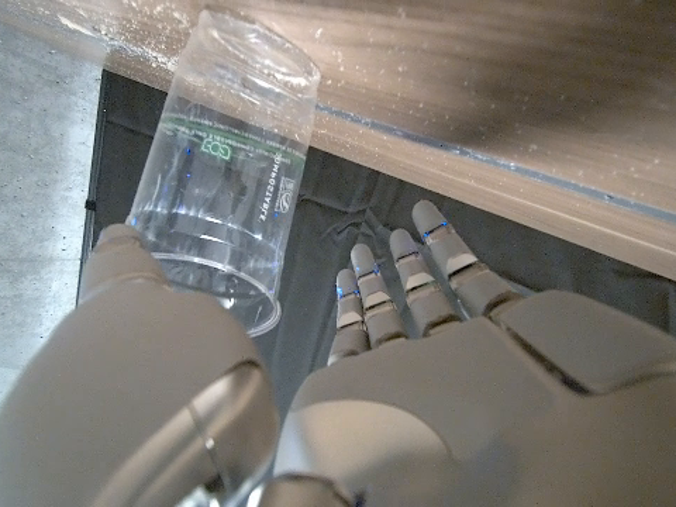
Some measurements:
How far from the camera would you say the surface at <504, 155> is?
I'd say 165 mm.
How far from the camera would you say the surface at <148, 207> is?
I'd say 141 mm.
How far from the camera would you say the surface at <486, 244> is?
I'd say 427 mm.
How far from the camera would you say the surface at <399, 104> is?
I'd say 155 mm.
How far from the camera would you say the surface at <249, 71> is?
I'd say 137 mm.
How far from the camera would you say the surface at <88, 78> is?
I'd say 807 mm.
